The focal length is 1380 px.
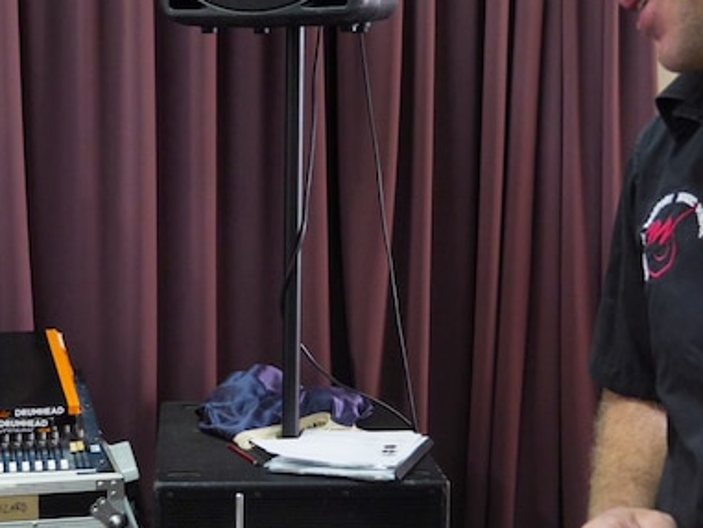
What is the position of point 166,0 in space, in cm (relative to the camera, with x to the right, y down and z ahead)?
(-28, -39, 207)

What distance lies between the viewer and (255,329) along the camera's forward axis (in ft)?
8.78

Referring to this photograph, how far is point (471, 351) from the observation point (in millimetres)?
2767

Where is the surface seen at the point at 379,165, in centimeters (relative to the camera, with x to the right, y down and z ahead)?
(5, -19, 263)

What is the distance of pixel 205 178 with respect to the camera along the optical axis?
101 inches

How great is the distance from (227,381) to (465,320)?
0.57 m

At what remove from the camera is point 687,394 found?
1.13 m

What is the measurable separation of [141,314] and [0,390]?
399 mm

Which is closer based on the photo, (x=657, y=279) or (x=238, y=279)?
(x=657, y=279)

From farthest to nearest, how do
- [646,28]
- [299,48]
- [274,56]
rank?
[274,56], [299,48], [646,28]

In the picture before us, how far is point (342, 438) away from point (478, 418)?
571 millimetres

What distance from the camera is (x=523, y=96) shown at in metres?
2.68

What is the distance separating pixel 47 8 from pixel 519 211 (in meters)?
0.97

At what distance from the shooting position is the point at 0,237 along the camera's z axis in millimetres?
2477

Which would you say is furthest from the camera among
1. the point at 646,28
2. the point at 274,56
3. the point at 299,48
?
the point at 274,56

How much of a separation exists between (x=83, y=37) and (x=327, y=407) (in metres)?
0.80

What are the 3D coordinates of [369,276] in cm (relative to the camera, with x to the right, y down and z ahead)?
(3, 2, 265)

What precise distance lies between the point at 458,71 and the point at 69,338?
2.96ft

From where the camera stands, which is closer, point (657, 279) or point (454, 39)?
point (657, 279)

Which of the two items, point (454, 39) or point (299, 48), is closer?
point (299, 48)

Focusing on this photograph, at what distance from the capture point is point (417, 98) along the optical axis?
264 centimetres

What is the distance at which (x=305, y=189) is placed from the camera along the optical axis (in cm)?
247

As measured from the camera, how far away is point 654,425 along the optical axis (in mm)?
1265
